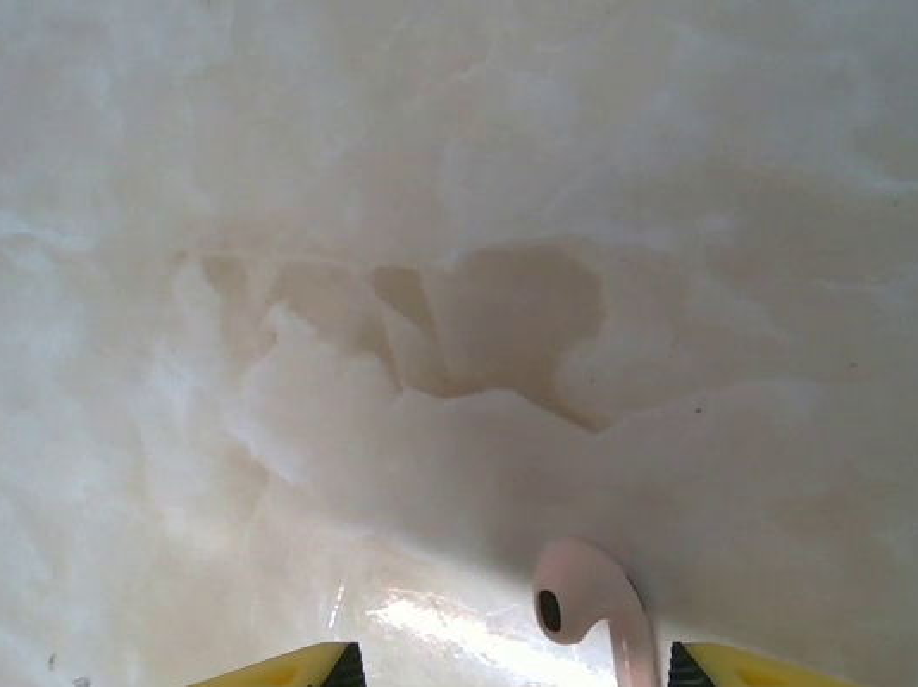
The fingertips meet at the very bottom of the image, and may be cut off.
The off-center distance of the pale pink plastic earbud from the gripper centerline is 1.0 centimeters to the right.
In the pointing direction, the distance still to close between the jaws and the pale pink plastic earbud is 2.0 centimeters.
